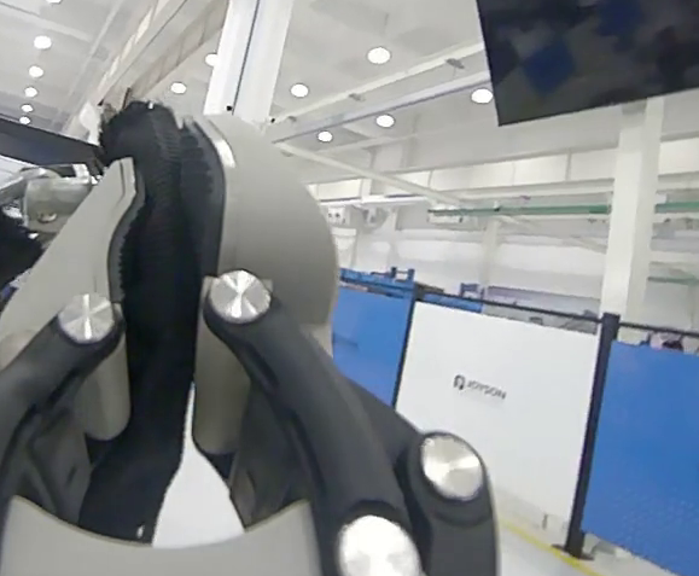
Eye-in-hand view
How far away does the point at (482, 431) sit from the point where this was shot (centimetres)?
370.3 cm

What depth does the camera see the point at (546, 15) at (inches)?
115.8 in

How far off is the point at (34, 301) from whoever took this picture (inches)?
3.5 in

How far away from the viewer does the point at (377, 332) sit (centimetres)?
433.7 cm

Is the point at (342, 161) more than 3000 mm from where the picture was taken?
Yep

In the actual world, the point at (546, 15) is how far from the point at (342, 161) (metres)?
3.425 m

